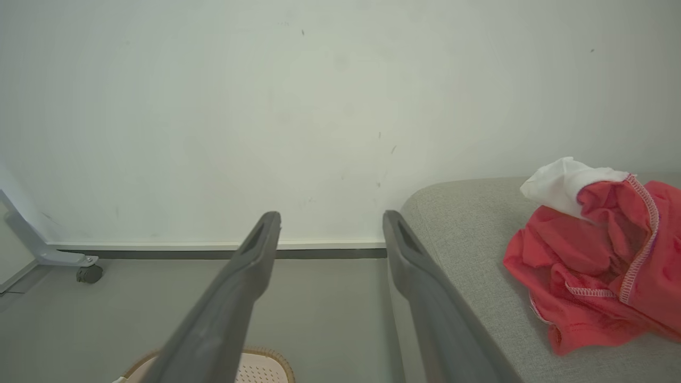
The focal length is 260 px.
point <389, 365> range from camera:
55cm
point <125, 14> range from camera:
48cm
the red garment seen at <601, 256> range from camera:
21cm
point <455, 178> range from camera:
63cm
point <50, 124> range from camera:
62cm
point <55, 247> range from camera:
85cm
